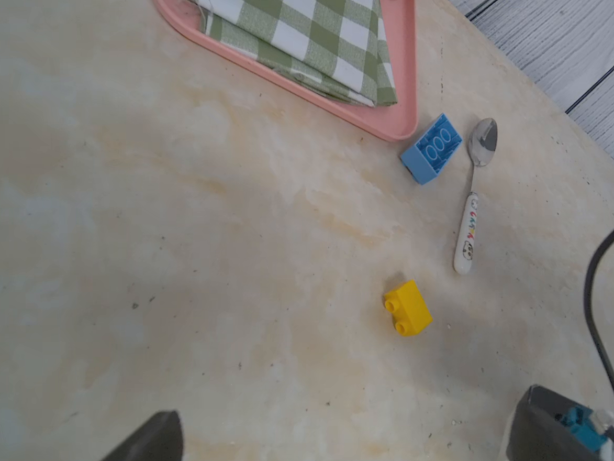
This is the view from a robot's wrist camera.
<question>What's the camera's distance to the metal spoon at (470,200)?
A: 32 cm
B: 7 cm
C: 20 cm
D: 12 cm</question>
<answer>A</answer>
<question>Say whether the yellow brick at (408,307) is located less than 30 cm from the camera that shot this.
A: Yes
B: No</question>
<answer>A</answer>
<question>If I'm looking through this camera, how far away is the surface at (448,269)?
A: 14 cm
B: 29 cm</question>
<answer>B</answer>
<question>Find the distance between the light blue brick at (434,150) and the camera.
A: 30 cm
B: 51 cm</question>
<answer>A</answer>
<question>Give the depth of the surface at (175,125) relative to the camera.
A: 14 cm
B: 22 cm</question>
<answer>B</answer>
